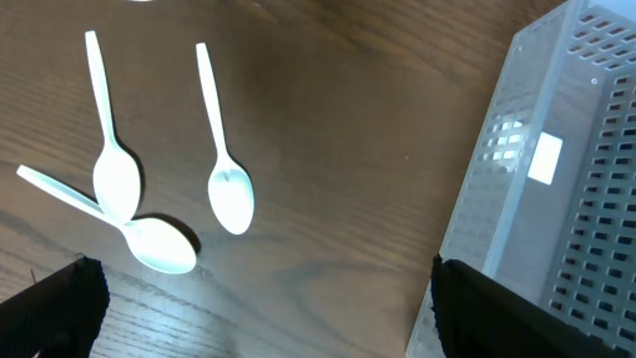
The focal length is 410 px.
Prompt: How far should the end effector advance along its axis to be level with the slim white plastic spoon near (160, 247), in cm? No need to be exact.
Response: 19cm

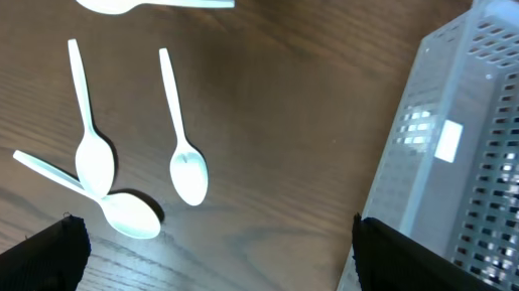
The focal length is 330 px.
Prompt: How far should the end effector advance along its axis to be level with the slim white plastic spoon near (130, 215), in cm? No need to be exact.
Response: 18cm

